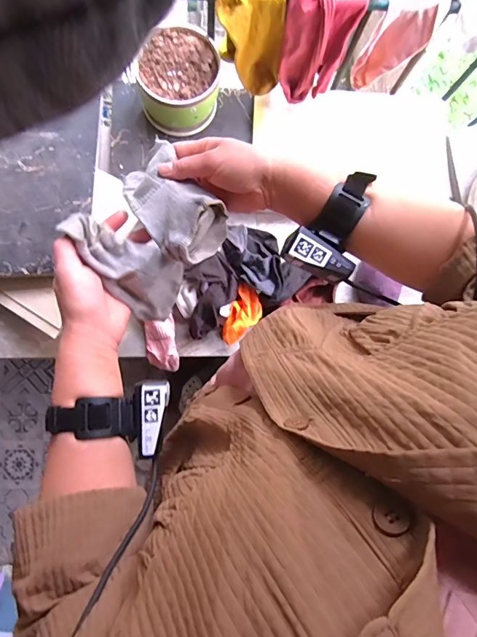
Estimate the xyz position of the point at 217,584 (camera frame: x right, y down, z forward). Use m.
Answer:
(-0.010, 0.125, 0.195)

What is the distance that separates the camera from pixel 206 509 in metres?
0.241

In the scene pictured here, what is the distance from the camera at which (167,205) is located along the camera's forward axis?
40.0 cm

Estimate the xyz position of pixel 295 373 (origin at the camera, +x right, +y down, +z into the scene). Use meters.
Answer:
(0.040, 0.038, 0.290)

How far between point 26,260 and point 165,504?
1.486ft

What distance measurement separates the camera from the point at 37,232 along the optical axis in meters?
0.603

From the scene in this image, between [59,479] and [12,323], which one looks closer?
[59,479]

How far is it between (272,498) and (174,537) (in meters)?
0.074

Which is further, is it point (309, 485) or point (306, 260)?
point (306, 260)

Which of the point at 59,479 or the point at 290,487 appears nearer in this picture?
the point at 290,487

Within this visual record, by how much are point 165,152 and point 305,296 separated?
0.347m

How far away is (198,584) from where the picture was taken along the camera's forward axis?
0.203 m

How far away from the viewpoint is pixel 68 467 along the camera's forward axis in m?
0.334

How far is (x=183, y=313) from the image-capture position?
65.4 cm

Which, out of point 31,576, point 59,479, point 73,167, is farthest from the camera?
point 73,167

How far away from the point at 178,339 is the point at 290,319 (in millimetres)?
333

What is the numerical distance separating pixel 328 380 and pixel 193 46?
0.569 m

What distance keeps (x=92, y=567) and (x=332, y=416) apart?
21.7 centimetres

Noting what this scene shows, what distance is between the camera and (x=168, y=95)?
0.588m

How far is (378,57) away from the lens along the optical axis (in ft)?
2.042

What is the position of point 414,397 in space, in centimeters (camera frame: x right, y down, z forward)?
(9.1, 4.1, 21.8)

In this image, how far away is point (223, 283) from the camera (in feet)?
2.117

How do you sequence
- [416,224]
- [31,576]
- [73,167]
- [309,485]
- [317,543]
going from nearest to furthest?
[317,543], [309,485], [31,576], [416,224], [73,167]
